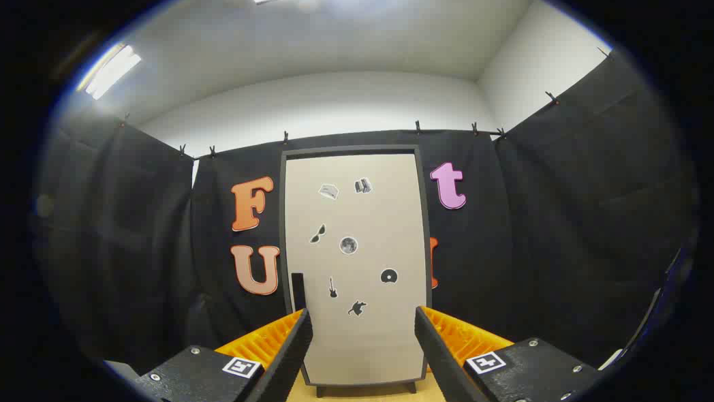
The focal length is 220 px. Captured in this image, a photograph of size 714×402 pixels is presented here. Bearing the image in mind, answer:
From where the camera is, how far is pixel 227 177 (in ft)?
3.828

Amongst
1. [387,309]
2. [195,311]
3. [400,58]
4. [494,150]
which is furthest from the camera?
[400,58]

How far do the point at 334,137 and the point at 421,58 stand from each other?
144.6cm

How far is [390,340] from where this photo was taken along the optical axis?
0.453 m

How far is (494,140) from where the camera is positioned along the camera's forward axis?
1127 millimetres

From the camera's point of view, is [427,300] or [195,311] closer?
[427,300]

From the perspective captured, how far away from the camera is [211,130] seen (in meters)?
1.760

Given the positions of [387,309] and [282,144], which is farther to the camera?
[282,144]

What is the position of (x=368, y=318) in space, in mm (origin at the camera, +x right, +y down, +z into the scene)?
(27, 324, 468)

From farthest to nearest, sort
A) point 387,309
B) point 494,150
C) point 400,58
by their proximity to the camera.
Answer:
point 400,58 → point 494,150 → point 387,309

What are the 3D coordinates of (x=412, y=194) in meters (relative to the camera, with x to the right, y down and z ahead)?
(0.137, -0.020, 0.541)

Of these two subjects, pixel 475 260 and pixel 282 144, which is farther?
pixel 282 144

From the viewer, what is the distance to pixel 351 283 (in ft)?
1.607

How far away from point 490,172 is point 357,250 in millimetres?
1015

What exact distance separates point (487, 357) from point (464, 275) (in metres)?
1.091

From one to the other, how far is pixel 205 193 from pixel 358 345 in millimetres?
1228

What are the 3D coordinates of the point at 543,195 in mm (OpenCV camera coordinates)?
(894, -54, 796)

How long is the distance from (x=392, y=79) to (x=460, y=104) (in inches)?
27.01

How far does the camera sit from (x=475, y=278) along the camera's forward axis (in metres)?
0.965

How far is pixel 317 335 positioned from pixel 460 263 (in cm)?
82.4

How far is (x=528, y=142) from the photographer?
0.872 meters

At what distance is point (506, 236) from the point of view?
1005 millimetres

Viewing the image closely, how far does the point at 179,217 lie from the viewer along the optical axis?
3.173 feet
